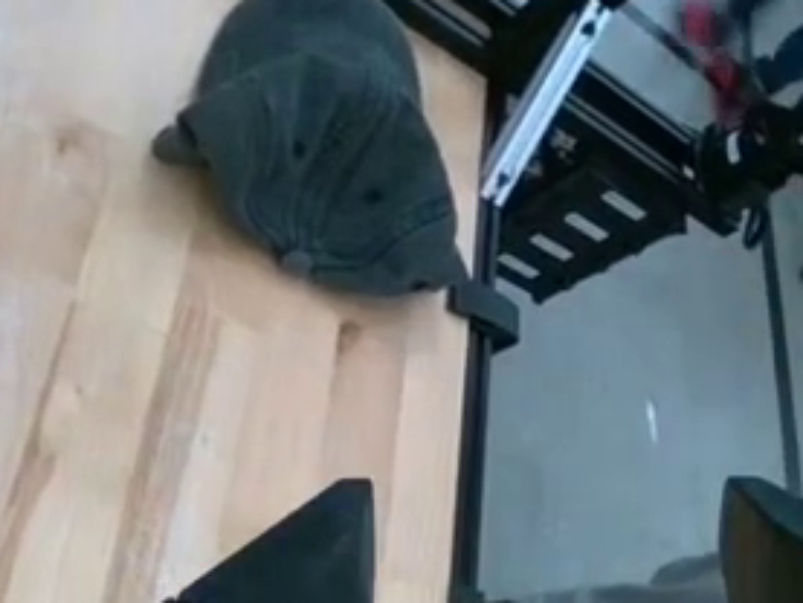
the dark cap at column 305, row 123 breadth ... 17.5 cm
